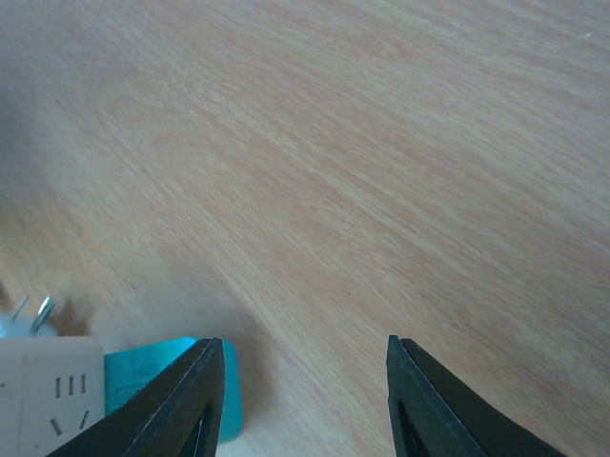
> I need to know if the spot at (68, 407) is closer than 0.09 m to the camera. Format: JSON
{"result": false}
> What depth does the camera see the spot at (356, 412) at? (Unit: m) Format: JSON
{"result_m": 0.167}
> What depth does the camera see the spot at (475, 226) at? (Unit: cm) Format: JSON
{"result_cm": 17.7}
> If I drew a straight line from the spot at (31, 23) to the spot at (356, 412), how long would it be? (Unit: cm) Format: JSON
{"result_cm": 45.2}
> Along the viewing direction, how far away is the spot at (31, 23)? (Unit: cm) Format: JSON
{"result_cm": 36.6}
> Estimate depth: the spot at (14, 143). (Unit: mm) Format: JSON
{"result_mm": 311}
